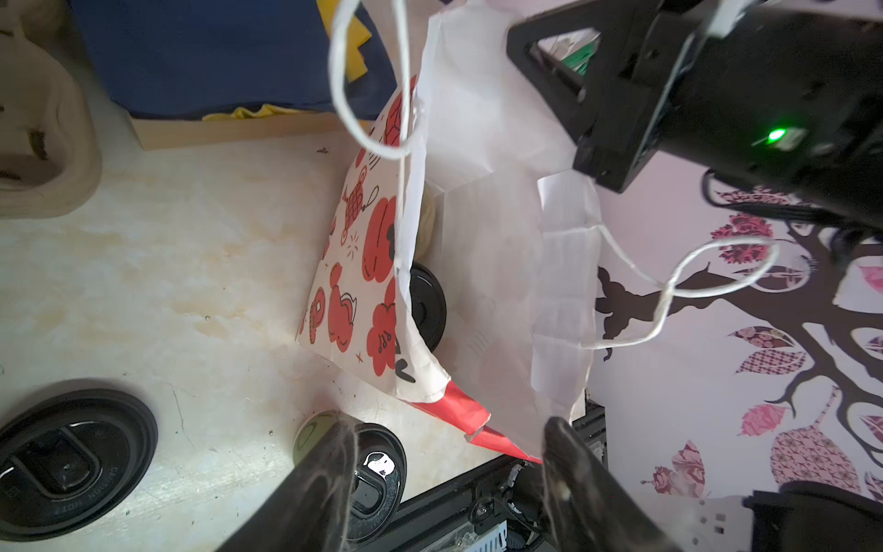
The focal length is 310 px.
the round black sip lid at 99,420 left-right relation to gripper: left
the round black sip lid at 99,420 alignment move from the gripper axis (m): left by 0.252, then down by 0.110
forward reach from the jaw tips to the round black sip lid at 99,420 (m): 0.095
